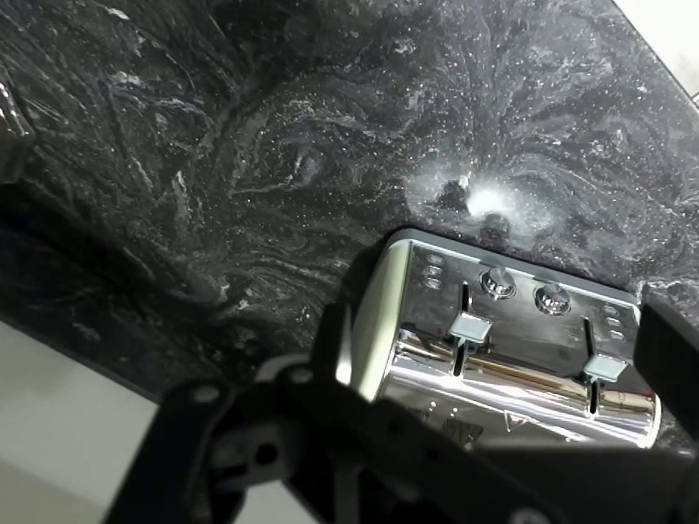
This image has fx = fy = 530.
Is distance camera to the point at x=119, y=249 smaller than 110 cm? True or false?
True.
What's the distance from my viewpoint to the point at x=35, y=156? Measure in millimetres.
Roughly 571 mm.
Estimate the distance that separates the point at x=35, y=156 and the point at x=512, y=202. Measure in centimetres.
Roughly 48.3 cm.
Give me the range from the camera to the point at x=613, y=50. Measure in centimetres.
Roughly 41.4 cm.
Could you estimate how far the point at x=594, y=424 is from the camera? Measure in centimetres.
Roughly 45.4 cm.
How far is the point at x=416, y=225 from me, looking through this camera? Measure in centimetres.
Roughly 53.9 cm.
